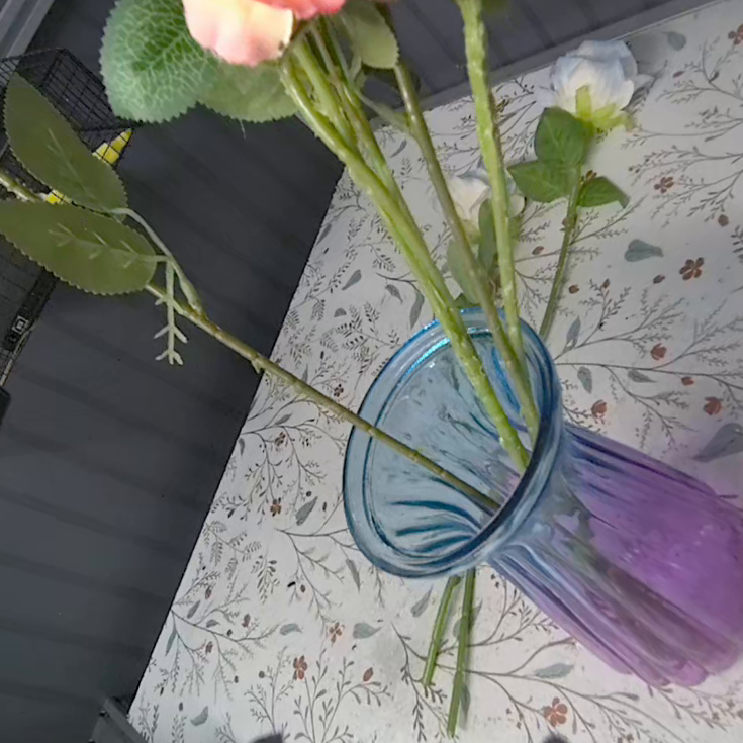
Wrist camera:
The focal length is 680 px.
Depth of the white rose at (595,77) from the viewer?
0.528 meters.
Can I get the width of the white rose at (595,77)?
0.064 meters.
